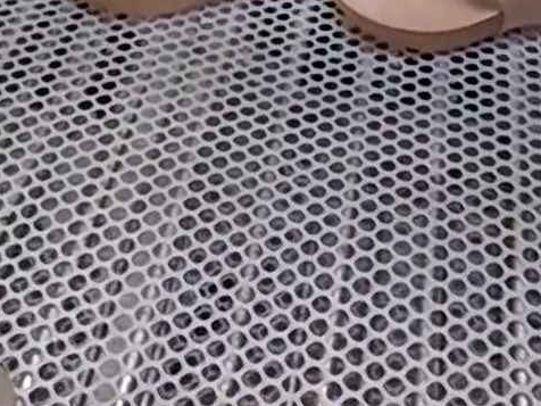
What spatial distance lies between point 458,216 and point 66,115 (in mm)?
295

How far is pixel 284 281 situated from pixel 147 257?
0.092m

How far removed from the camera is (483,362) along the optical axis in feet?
1.509

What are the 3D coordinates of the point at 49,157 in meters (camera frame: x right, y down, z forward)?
(-0.159, -0.033, 0.555)

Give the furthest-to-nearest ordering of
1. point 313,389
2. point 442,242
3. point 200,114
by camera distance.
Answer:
1. point 200,114
2. point 442,242
3. point 313,389

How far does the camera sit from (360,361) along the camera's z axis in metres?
0.465

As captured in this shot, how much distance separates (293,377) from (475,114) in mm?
251

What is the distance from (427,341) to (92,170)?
25.9 centimetres

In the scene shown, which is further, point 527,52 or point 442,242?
point 527,52

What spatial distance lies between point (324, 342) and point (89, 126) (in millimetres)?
239

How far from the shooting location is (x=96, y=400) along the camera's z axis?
450mm

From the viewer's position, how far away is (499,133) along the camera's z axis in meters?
0.563

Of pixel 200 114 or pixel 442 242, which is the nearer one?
pixel 442 242

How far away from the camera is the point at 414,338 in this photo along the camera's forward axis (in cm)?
47.0

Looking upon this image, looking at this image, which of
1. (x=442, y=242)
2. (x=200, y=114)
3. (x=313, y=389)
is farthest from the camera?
(x=200, y=114)

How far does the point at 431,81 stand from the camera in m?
0.593

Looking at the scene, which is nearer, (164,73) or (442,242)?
(442,242)

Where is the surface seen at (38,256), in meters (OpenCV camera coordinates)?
(-0.152, 0.035, 0.506)

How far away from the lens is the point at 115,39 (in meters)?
0.619

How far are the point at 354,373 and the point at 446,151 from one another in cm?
18.4

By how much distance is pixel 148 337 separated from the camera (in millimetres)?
476

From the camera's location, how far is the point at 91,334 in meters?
0.476

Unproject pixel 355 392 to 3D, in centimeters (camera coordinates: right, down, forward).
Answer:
(5.0, 11.1, 45.3)
